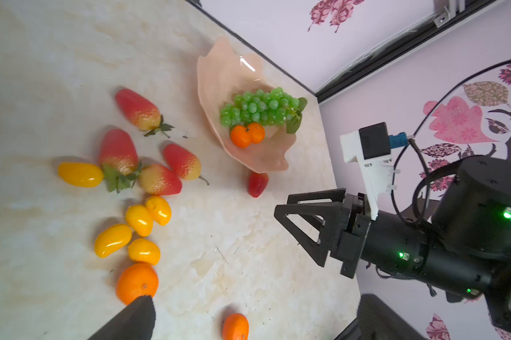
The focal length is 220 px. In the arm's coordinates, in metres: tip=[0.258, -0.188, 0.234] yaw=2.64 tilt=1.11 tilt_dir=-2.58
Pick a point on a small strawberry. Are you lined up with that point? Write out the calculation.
Small strawberry: pixel (159, 181)
Going straight down, the gripper lands at: (112, 299)
Offset right in the image ≈ 0.014 m
Offset up in the image ≈ 0.128 m
Image right, in the arm's axes = (cos(yaw), sin(yaw)) = (cos(2.64), sin(2.64)) = (-0.877, 0.481)
Image up, in the arm's axes = (-sin(yaw), cos(yaw)) = (-0.481, -0.877)
Move = offset right × image right + offset up × image up = 0.014 × (-0.877, 0.481) + 0.128 × (-0.481, -0.877) = (-0.074, -0.106) m
Target = tip + move = (0.258, -0.188) + (-0.074, -0.106) = (0.184, -0.294) m
Length of the move = √((-0.074)² + (-0.106)²) = 0.129 m
Lined up (within 0.02 m)? 0.129 ≥ 0.02, so no
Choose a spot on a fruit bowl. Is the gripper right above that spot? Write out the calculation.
Fruit bowl: pixel (230, 74)
Going straight down, the gripper lands at: (112, 299)
Offset right in the image ≈ 0.111 m
Offset up in the image ≈ 0.384 m
Image right, in the arm's axes = (cos(yaw), sin(yaw)) = (cos(2.64), sin(2.64)) = (-0.877, 0.481)
Image up, in the arm's axes = (-sin(yaw), cos(yaw)) = (-0.481, -0.877)
Move = offset right × image right + offset up × image up = 0.111 × (-0.877, 0.481) + 0.384 × (-0.481, -0.877) = (-0.282, -0.283) m
Target = tip + move = (0.258, -0.188) + (-0.282, -0.283) = (-0.024, -0.471) m
Length of the move = √((-0.282)² + (-0.283)²) = 0.400 m
Lined up (within 0.02 m)? 0.400 ≥ 0.02, so no
